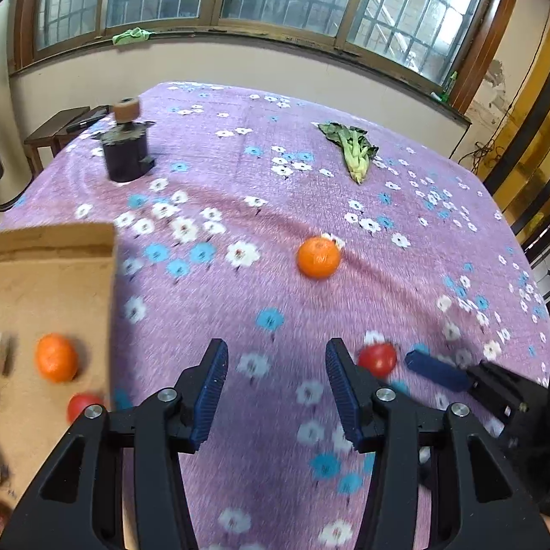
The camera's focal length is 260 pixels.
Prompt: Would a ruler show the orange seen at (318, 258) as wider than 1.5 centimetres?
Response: yes

